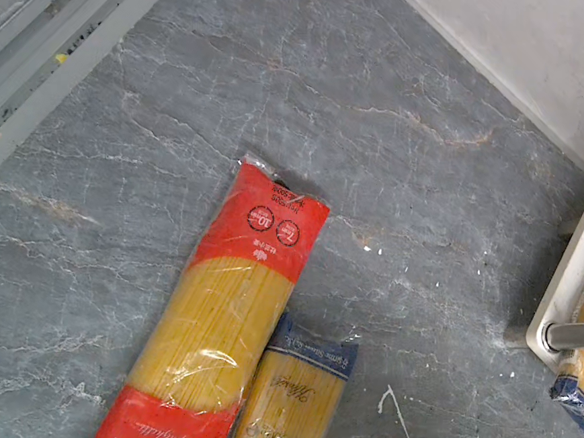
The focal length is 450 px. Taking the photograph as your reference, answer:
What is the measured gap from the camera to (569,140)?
0.55 m

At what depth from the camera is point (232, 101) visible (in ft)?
1.47

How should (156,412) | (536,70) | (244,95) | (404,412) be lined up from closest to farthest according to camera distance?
(156,412) → (404,412) → (244,95) → (536,70)

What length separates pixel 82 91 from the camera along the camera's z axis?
1.373ft

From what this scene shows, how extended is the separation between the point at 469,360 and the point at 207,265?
0.28 m

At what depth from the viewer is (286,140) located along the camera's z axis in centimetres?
45.1

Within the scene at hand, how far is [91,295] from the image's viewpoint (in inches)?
15.23

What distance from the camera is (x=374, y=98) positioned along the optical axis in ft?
1.60

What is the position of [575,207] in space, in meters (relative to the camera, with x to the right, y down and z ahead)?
(0.377, -0.017, 0.533)

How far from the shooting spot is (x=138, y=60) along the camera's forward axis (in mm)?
435

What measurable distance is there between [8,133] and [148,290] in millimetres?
145

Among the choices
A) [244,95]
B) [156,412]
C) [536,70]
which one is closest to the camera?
[156,412]

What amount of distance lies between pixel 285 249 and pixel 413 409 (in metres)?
0.19

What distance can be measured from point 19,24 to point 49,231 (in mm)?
190

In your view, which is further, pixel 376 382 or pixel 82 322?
pixel 376 382

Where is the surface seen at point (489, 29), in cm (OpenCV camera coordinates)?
(24.0, -21.8, 51.9)

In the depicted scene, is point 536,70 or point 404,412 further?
point 536,70

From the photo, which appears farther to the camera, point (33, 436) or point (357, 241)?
point (357, 241)

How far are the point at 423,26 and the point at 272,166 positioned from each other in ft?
0.83

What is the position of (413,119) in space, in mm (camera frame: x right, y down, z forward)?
(137, -105, 494)

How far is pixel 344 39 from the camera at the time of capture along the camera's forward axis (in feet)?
1.62

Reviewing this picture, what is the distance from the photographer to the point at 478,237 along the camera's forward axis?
0.48m

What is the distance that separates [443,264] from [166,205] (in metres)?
0.27
